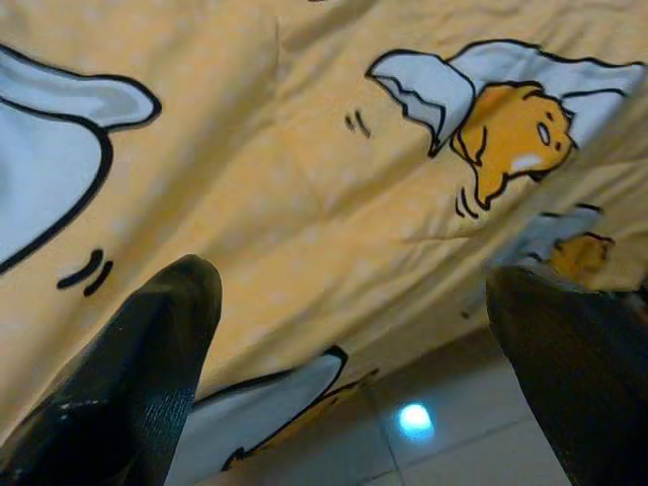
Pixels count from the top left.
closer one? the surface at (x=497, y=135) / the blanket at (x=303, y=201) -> the blanket at (x=303, y=201)
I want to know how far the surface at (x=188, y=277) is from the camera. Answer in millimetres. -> roughly 86mm
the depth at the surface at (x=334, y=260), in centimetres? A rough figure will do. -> roughly 28cm
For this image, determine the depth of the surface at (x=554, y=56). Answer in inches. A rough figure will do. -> roughly 16in
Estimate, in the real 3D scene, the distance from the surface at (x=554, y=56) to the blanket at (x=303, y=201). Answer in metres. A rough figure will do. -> roughly 0.32m
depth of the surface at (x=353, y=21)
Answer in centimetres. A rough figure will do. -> roughly 34cm
